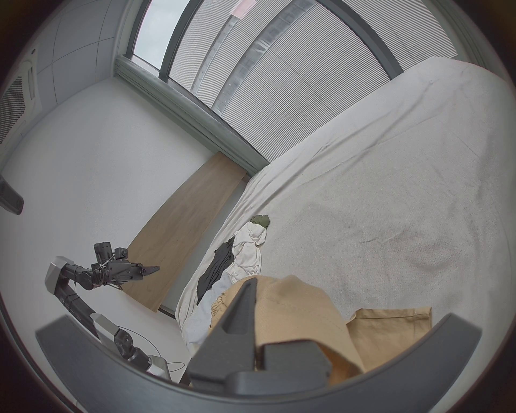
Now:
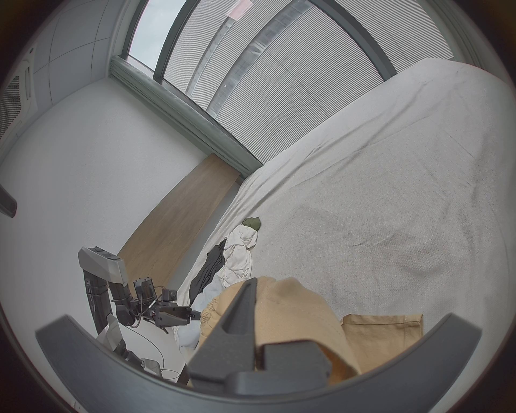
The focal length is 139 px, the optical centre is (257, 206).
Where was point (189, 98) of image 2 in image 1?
[195, 97]
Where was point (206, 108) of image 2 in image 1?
[211, 107]
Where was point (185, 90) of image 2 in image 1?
[190, 89]
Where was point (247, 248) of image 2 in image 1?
[257, 245]
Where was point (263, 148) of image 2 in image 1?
[269, 146]
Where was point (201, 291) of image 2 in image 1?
[210, 288]
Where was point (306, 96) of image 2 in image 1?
[312, 95]
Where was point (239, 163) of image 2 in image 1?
[246, 161]
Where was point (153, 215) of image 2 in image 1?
[160, 213]
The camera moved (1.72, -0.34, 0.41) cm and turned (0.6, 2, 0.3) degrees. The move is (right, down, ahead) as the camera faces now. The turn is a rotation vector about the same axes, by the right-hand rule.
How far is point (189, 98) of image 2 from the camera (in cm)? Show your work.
Same point in image 1: (195, 97)
Lens distortion: too large to triangulate
Depth: about 116.5 cm
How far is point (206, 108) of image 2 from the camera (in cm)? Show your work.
Same point in image 1: (211, 107)
Lens distortion: too large to triangulate
Depth: about 120.5 cm
